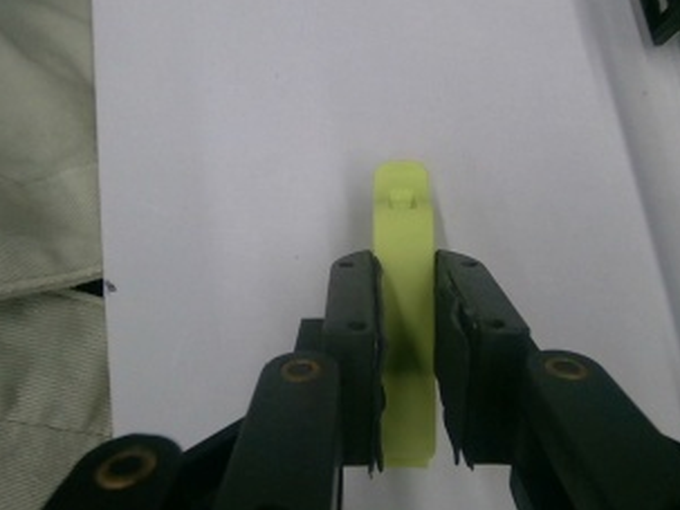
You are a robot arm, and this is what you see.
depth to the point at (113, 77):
14 cm.
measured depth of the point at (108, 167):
13 cm.
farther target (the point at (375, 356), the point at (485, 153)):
The point at (485, 153).
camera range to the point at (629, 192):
12 cm.
